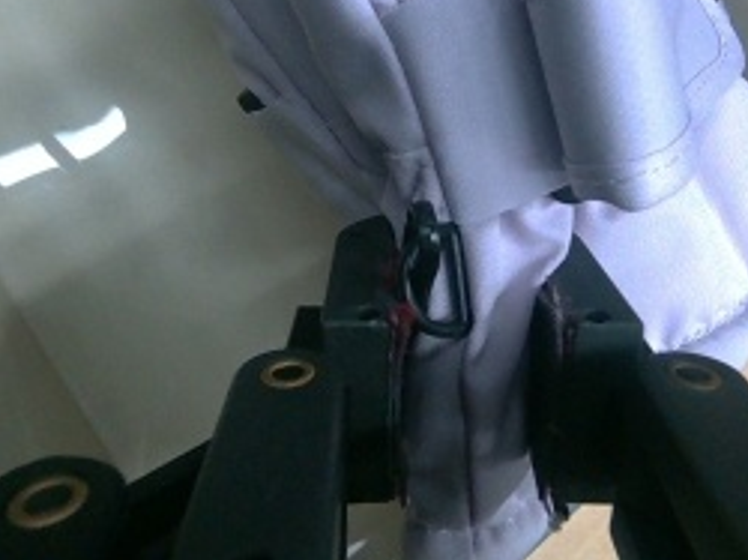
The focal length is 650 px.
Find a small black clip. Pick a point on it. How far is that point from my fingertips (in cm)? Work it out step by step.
Where the fingertips would meet: at (447, 295), depth ≈ 11.4 cm
Small black clip: at (432, 241), depth ≈ 8.2 cm
Ahead = object depth - fingertip depth = 8.2 - 11.4 = -3.2 cm
Right of the fingertips ≈ -0.5 cm
Down from the fingertips ≈ -0.9 cm
Total distance = √(ahead² + right² + down²) = √((-3.2)² + (-0.5)² + (-0.9)²) = 3.4 cm
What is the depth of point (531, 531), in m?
0.091
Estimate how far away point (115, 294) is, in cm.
16.3
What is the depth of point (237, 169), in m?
0.179
